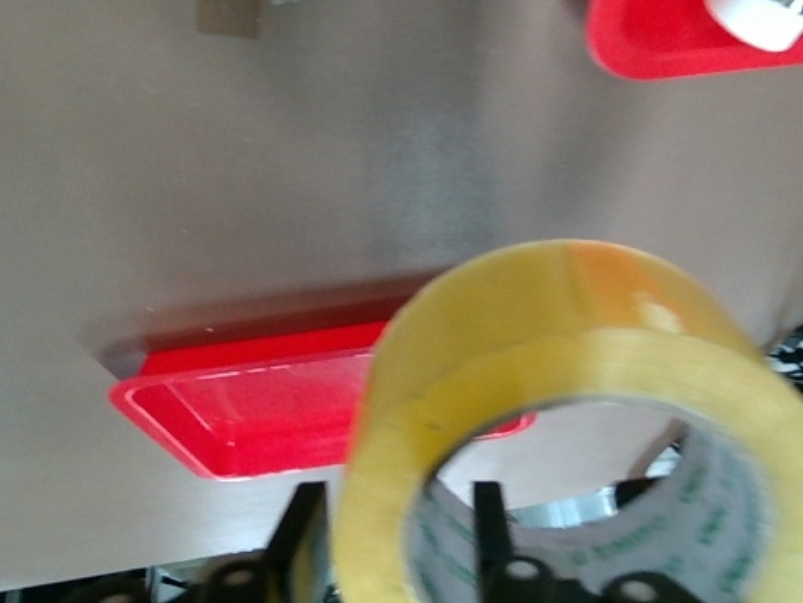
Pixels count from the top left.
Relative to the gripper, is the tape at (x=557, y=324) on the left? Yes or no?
No
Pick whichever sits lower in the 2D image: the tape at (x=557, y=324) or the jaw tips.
The jaw tips
